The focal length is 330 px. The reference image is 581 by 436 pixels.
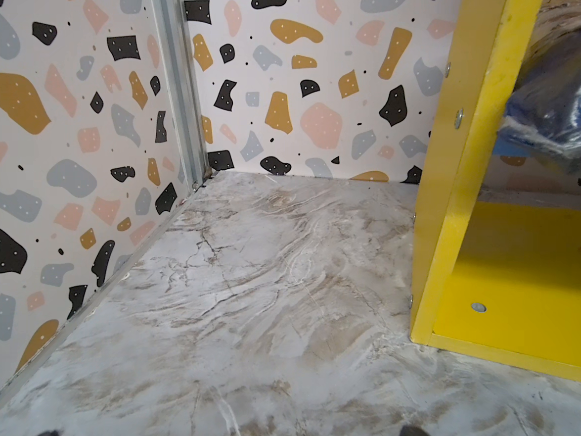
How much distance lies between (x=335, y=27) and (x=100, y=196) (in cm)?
33.9

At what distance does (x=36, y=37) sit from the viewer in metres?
0.294

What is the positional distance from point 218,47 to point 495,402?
1.562 feet

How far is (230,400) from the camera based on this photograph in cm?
21.0

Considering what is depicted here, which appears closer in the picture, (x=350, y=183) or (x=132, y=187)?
(x=132, y=187)

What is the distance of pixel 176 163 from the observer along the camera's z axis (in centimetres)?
52.2

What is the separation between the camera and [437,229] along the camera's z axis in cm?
22.1

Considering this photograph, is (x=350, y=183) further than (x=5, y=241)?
Yes

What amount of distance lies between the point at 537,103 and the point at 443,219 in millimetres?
74

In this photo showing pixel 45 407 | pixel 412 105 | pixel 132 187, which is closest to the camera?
pixel 45 407

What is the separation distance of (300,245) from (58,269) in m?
0.260

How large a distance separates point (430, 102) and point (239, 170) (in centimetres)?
27.9

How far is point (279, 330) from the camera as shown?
261mm

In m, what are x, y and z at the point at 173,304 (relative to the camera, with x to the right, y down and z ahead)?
(-0.107, 0.074, 0.284)

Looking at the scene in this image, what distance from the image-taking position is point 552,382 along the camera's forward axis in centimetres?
23.3

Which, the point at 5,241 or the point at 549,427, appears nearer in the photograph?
the point at 549,427

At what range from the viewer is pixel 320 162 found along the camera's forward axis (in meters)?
0.524

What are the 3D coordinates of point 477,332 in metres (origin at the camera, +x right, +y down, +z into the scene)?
(0.128, 0.077, 0.251)

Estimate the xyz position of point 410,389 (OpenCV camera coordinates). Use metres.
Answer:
(0.077, 0.106, 0.223)

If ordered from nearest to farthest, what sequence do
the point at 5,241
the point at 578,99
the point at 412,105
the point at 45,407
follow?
1. the point at 578,99
2. the point at 45,407
3. the point at 5,241
4. the point at 412,105

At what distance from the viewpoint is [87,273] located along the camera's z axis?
1.162 ft

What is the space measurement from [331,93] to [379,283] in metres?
0.267

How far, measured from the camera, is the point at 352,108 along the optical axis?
48.2 centimetres
